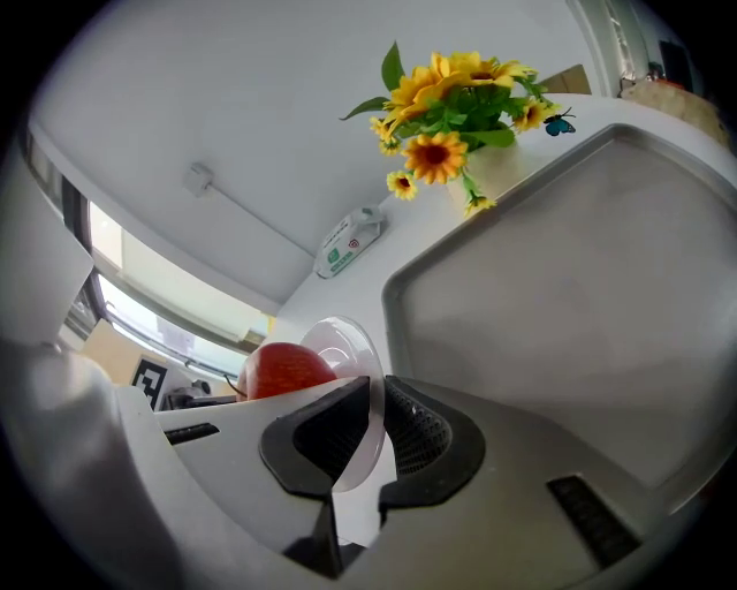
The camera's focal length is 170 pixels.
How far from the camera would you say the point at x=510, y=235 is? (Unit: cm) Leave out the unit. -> 12.7
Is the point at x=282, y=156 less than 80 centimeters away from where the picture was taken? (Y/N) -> Y
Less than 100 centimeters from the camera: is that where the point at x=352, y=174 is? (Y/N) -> Y
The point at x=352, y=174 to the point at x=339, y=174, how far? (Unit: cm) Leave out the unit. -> 4.2
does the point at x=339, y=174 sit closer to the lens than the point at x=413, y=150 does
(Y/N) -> N
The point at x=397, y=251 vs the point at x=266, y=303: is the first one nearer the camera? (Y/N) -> Y
